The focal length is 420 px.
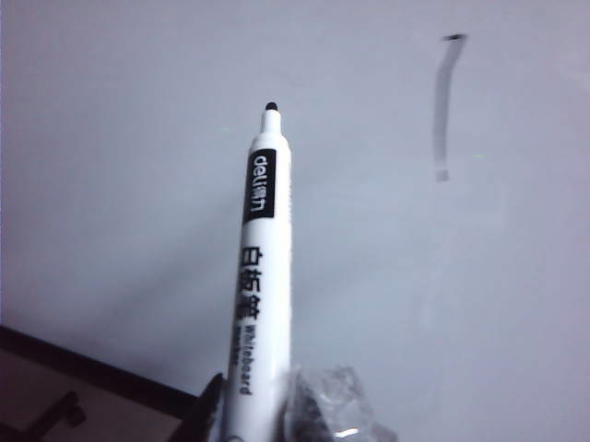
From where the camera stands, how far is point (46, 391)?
1375mm

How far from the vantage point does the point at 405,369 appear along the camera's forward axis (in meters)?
0.43

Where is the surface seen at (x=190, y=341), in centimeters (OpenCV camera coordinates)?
(-14.9, 16.5, 56.9)

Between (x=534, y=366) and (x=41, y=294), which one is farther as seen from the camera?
(x=41, y=294)

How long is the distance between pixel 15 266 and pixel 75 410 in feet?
3.01

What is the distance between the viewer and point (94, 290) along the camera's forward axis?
0.60 metres

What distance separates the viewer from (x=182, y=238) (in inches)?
20.27

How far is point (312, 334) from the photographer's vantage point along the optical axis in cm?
45.8

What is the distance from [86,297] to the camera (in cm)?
61.2

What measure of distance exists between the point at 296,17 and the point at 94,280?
0.45 metres

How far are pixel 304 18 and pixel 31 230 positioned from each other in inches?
18.95

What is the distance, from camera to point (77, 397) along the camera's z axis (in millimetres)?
1362

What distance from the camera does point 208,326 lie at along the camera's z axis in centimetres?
54.9

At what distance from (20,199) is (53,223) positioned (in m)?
0.06

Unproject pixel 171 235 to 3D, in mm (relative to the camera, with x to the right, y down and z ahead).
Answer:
(-160, 19, 520)

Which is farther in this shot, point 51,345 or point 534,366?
point 51,345

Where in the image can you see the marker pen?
[264, 277]
